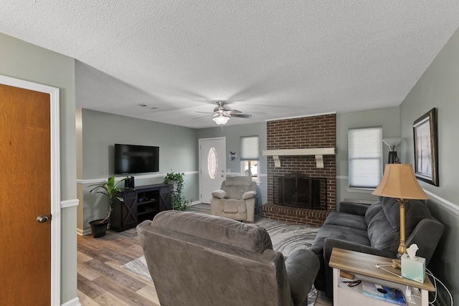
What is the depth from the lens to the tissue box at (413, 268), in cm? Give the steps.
Opposite edges: (415, 256), (415, 281)
Physical span across the line of sight ≈ 17.3 cm
Span in pixels = 281 − 256 = 25 px
Focal length ≈ 220 px
Depth = focal length × physical span ÷ span in pixels = 220 × 17.3 ÷ 25 = 152.2 cm
